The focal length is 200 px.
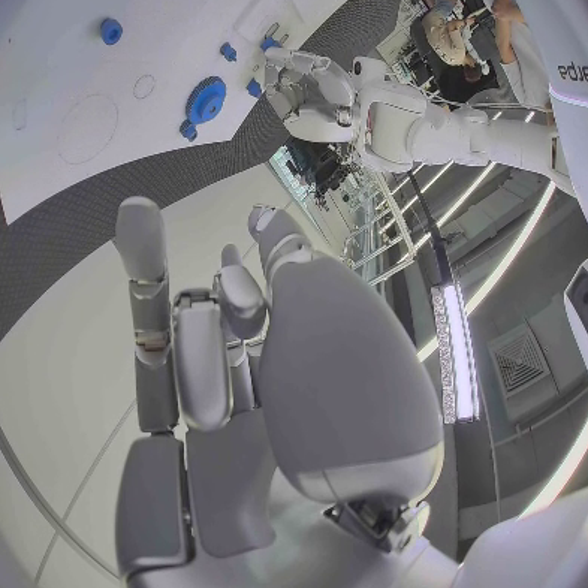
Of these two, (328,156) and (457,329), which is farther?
(328,156)

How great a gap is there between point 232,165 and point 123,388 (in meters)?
1.088

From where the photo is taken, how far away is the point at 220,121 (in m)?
0.298

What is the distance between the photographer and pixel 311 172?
6.170 feet

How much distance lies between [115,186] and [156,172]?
0.079 meters

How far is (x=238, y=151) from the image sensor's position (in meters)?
0.480

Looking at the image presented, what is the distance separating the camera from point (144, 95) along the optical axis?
0.133 meters

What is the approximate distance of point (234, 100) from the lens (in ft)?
0.897

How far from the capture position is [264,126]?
45.6cm

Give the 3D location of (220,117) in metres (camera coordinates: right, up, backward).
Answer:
(-0.127, 0.247, -0.286)

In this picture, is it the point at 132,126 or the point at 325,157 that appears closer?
the point at 132,126

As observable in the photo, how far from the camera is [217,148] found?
0.378 metres

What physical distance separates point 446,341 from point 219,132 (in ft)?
2.534

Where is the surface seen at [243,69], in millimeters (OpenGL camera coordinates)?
(-73, 264, -219)

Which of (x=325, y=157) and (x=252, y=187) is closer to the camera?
(x=252, y=187)

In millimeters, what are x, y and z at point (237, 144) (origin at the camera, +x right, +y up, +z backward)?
(-139, 295, -432)

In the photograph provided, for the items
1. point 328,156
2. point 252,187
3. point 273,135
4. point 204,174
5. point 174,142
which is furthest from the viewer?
point 328,156

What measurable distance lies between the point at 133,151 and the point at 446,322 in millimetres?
833

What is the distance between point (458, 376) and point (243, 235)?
1.251 m

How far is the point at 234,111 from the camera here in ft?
0.990

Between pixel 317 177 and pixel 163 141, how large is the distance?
75.64 inches

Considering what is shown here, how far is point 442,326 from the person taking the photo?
1.862 feet

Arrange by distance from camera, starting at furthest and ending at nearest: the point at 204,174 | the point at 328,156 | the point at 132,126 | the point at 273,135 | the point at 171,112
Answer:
the point at 328,156 > the point at 273,135 > the point at 204,174 > the point at 171,112 > the point at 132,126
